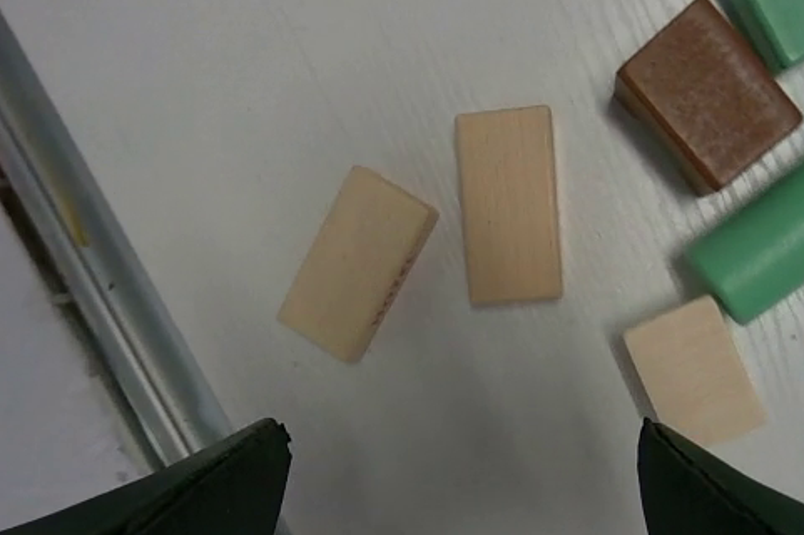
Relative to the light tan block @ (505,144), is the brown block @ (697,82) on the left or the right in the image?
right
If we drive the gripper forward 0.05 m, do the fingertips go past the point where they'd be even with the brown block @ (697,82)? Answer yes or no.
no
